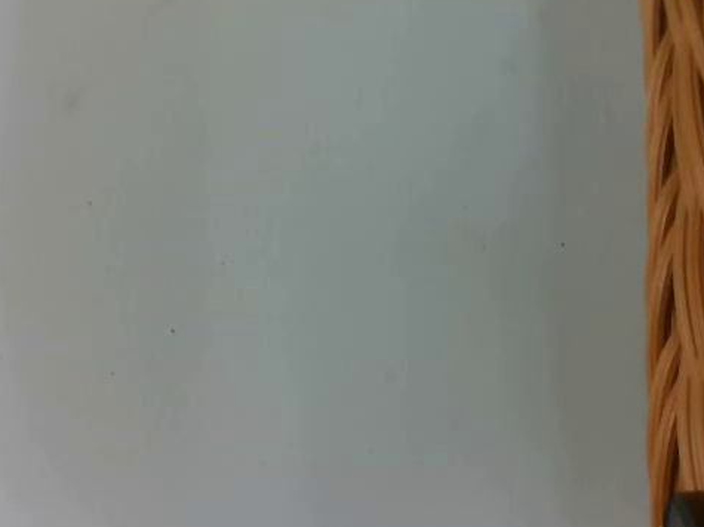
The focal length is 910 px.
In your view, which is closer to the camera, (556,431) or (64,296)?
(64,296)

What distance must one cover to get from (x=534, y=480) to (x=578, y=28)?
0.178m

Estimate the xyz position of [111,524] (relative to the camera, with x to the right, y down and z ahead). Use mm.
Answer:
(-70, 76, 268)

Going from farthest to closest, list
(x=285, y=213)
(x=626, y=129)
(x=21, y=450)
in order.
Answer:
(x=626, y=129)
(x=285, y=213)
(x=21, y=450)

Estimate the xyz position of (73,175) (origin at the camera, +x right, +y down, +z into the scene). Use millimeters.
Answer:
(-85, -27, 288)

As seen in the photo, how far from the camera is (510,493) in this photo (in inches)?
12.15

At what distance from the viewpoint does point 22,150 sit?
0.285 meters

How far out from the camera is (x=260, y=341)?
0.964 feet

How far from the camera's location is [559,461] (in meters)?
0.317

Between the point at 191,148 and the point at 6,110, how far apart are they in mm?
55

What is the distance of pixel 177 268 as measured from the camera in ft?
0.955

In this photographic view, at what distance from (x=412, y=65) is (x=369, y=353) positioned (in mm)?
108

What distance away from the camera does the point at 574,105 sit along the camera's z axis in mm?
353

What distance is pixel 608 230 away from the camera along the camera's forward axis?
0.346 metres

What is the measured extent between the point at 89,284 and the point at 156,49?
0.266 ft

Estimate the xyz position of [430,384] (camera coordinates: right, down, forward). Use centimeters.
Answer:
(2.7, 4.1, 30.9)

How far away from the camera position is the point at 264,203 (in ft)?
1.001

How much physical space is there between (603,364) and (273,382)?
12.5 cm

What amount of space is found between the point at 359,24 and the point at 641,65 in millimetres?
120

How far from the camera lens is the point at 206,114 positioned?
306 millimetres

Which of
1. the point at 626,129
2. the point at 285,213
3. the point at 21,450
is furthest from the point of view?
the point at 626,129

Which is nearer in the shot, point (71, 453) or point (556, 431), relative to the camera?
point (71, 453)

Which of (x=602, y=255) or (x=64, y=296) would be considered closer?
(x=64, y=296)
